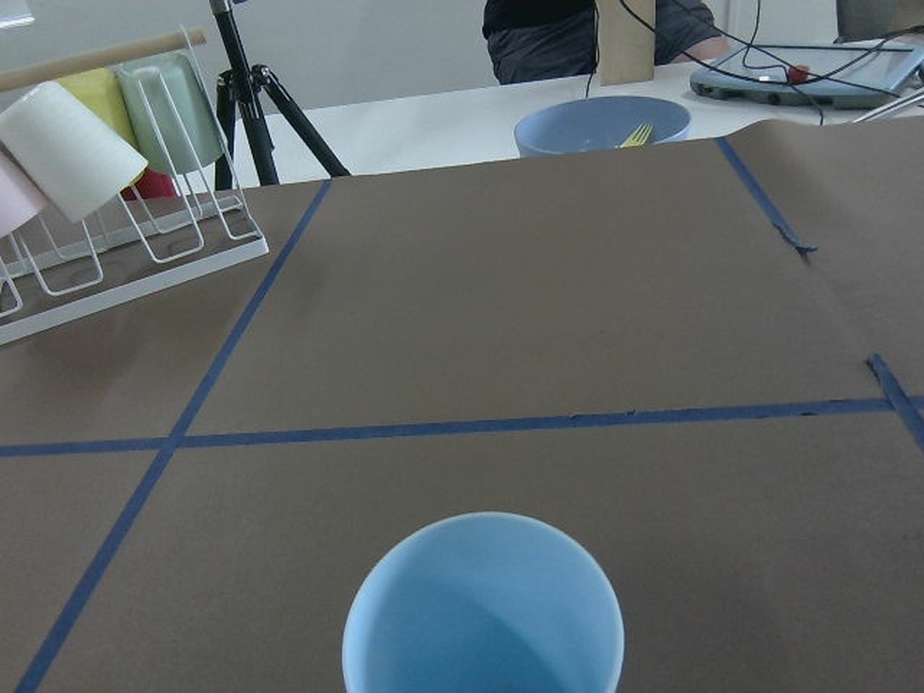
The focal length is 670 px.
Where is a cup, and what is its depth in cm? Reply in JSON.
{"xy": [488, 599], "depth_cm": 21.8}
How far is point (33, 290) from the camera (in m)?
0.578
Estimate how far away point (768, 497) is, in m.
0.309
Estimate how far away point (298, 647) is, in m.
0.281
